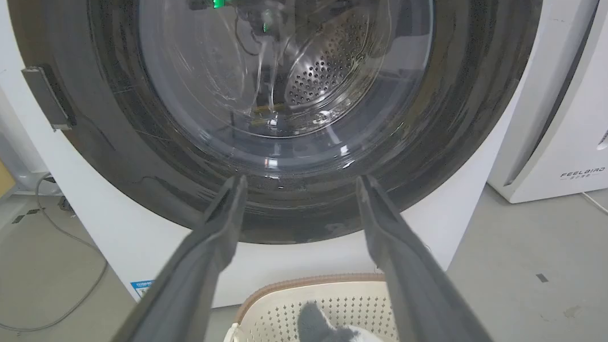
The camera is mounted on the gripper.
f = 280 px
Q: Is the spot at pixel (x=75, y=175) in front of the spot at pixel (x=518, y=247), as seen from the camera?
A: Yes
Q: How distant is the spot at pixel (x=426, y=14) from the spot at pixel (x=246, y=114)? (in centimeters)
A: 24.6
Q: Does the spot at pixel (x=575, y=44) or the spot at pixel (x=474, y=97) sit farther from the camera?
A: spot at pixel (x=575, y=44)
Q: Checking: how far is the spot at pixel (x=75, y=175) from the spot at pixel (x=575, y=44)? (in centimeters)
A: 89.7
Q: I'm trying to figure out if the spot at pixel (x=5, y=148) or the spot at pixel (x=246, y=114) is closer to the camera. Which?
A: spot at pixel (x=246, y=114)
